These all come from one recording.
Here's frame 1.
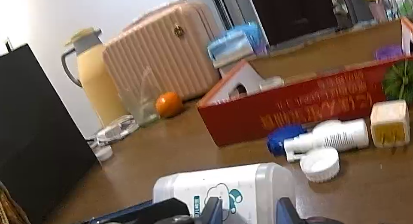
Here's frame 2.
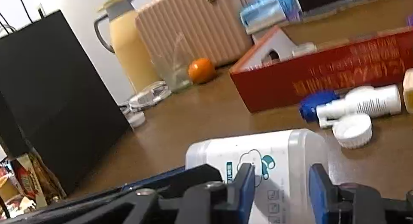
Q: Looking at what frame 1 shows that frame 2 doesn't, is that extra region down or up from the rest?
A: up
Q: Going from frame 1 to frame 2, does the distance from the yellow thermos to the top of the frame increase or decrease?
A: decrease
